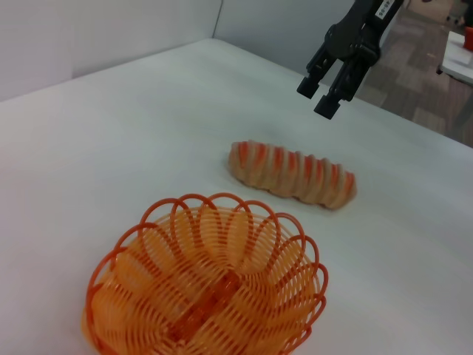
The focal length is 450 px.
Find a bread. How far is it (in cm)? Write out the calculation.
Location: (293, 174)
Edges: (228, 158), (356, 191)
Apparent size = sqrt((356 - 228)^2 + (191 - 158)^2) = 132 px
Actual size: about 13.7 cm
Depth = focal length * actual size / apparent size = 450 * 13.7 / 132 = 46.7 cm
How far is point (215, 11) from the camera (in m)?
0.836
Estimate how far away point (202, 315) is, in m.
0.298
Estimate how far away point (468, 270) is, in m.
0.453
